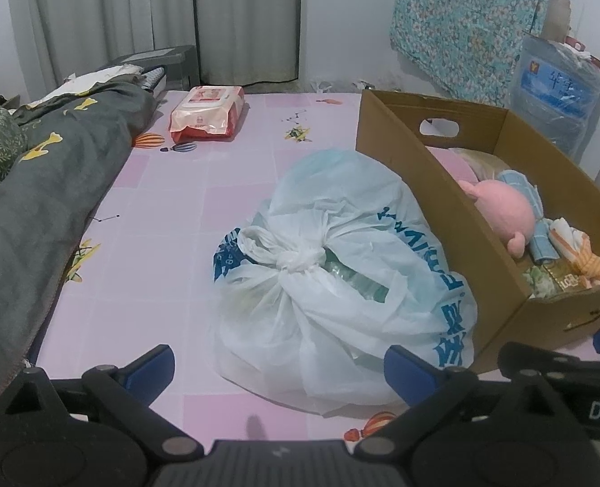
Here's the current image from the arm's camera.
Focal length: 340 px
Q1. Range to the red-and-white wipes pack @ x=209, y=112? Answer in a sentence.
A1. The estimated depth of the red-and-white wipes pack @ x=209, y=112 from the camera is 53.6 centimeters.

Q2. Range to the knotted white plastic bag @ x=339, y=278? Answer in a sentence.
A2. The estimated depth of the knotted white plastic bag @ x=339, y=278 from the camera is 22.4 centimeters.

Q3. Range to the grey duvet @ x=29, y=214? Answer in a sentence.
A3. The estimated depth of the grey duvet @ x=29, y=214 from the camera is 29.7 centimeters.

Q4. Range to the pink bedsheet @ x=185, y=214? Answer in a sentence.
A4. The estimated depth of the pink bedsheet @ x=185, y=214 from the camera is 39.8 centimeters.

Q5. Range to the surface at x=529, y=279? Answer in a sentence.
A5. The estimated depth of the surface at x=529, y=279 from the camera is 30.0 centimeters.

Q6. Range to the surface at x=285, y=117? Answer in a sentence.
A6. The estimated depth of the surface at x=285, y=117 from the camera is 63.6 centimeters.

